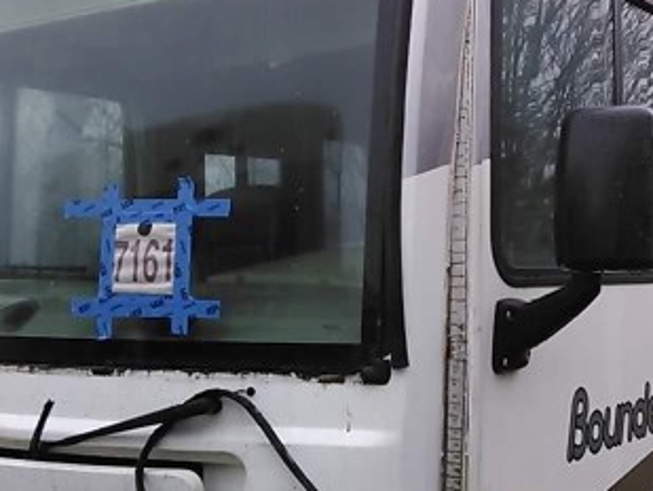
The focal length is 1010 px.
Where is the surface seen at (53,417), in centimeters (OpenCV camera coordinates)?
(-59, 38, 226)

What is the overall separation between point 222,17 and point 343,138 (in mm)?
421

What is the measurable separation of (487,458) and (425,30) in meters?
0.89

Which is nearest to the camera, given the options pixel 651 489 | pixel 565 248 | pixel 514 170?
pixel 565 248

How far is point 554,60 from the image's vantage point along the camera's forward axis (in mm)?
2480

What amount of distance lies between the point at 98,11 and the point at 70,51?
12 centimetres

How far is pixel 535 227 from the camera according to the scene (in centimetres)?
235

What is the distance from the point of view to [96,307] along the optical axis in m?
2.28

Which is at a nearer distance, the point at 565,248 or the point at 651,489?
the point at 565,248

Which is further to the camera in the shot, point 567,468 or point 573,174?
point 567,468

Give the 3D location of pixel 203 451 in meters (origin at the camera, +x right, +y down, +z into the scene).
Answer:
(-0.24, 0.42, 2.06)

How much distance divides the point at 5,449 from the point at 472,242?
1152mm

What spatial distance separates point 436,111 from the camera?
2059mm

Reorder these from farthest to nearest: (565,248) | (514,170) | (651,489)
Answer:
(651,489), (514,170), (565,248)

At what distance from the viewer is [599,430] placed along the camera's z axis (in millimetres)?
2519

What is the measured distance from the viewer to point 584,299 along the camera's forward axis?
6.57 ft

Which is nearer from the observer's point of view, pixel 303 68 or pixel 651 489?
pixel 303 68

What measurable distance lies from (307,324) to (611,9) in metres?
1.32

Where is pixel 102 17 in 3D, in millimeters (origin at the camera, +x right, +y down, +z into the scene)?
(-516, -526, 2430)

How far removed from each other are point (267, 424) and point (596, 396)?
965 millimetres

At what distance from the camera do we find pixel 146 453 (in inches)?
81.5

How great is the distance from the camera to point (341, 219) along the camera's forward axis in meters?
2.06

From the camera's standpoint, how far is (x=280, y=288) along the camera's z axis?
2.09 m
